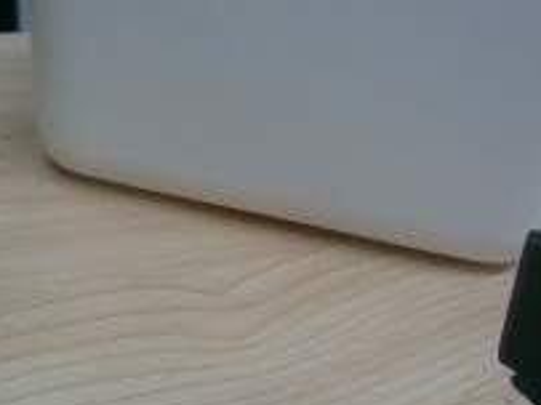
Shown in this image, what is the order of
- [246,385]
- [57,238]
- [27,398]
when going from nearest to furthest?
[27,398] → [246,385] → [57,238]

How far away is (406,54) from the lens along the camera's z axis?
8.82 inches

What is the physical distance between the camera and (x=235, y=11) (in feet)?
0.72

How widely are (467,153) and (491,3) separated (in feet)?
0.18

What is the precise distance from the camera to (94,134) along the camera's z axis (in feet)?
0.83

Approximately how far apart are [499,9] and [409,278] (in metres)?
0.11

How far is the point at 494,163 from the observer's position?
0.801 ft

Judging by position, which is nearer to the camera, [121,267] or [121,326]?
[121,326]

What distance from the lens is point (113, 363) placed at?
186mm

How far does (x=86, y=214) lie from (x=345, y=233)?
0.12 m

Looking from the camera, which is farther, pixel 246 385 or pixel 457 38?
pixel 457 38

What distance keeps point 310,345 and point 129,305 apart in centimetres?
6.8

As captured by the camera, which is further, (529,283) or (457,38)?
(457,38)

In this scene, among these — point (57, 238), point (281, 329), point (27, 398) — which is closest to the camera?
point (27, 398)

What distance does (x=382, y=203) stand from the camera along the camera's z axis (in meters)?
0.26

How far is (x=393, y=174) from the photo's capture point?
25.1 centimetres

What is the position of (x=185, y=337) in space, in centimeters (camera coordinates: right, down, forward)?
(-3.1, 4.8, 20.3)

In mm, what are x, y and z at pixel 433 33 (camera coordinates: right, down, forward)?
(56, -59, 220)

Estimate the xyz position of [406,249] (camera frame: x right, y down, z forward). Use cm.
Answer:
(6.1, 2.2, 28.1)

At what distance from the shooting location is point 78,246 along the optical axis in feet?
0.78

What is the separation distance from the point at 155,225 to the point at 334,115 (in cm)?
9.1

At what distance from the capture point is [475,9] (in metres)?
0.21

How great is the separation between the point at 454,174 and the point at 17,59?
331mm
